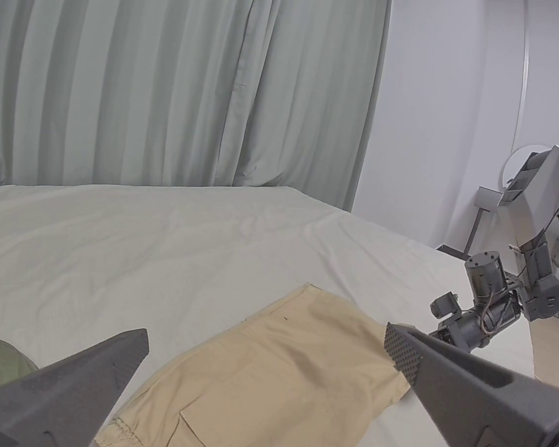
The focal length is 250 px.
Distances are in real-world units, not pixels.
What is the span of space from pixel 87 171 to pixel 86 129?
186 millimetres

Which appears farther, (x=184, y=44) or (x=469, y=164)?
(x=469, y=164)

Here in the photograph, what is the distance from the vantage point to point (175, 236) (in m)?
0.676

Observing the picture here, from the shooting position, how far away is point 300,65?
1414mm

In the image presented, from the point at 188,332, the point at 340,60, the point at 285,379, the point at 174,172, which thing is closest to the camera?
the point at 285,379

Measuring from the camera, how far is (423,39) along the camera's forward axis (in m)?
1.690

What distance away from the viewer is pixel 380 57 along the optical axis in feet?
6.088

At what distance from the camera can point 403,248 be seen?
1.016m

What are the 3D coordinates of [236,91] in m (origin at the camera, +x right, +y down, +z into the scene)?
(-0.220, -0.682, 1.208)

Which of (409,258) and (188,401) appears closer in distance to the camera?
(188,401)

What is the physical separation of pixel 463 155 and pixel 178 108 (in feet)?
7.239

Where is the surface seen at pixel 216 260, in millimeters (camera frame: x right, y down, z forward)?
(-151, 92, 605)

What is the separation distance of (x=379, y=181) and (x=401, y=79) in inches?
35.79

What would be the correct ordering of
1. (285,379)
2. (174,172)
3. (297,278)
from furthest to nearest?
(174,172) > (297,278) > (285,379)

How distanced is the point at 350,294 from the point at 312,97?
141.9 centimetres

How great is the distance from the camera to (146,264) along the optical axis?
509mm

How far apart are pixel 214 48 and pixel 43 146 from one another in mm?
890

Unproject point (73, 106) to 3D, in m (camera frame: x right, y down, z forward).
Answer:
(-0.797, -0.445, 0.742)

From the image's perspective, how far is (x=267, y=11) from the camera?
3.533ft

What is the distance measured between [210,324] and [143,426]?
0.199 m

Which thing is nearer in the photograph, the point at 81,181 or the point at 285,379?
the point at 285,379

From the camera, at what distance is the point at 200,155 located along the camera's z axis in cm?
128.1

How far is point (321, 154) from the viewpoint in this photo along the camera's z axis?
186.9cm
